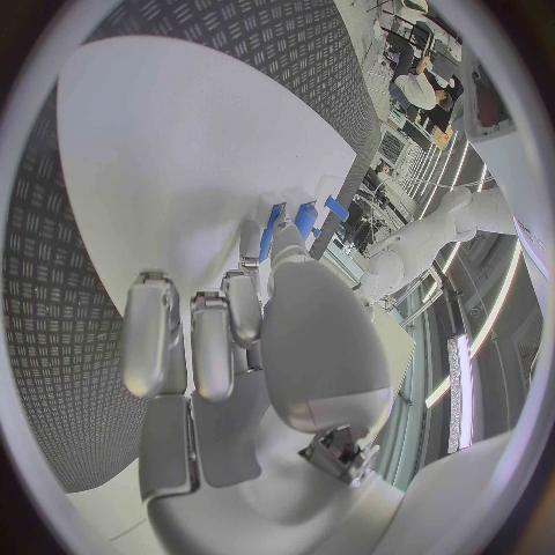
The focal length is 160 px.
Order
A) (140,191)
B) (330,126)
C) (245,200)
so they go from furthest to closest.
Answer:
(330,126) > (245,200) > (140,191)

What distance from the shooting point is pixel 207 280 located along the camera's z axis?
0.409 feet

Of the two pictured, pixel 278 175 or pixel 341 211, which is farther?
pixel 341 211

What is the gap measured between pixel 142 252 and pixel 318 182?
0.662 feet

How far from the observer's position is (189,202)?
7.4cm

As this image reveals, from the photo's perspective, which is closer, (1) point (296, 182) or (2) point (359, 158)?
(1) point (296, 182)

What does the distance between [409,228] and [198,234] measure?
451 mm

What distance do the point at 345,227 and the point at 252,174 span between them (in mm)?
1767

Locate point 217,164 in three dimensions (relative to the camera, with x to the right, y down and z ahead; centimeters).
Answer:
(-3.0, -5.0, 7.5)

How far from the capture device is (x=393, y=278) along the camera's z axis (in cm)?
30.2

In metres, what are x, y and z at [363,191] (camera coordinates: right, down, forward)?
(0.464, -0.351, 0.670)

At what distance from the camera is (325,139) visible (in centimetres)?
14.2

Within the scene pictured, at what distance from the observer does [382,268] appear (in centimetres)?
31.9

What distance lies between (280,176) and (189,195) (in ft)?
0.264

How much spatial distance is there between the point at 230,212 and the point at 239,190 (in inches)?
0.55

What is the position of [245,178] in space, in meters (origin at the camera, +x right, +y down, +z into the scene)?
(-0.018, -0.053, 0.097)

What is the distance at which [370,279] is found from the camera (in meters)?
0.336

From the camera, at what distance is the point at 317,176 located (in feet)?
0.583

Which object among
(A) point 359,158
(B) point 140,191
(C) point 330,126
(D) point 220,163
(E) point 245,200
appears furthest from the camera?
(A) point 359,158

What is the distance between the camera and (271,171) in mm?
111

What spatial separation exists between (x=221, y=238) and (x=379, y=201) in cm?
81.6

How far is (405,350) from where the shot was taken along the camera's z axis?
102.6 centimetres

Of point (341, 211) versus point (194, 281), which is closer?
point (194, 281)
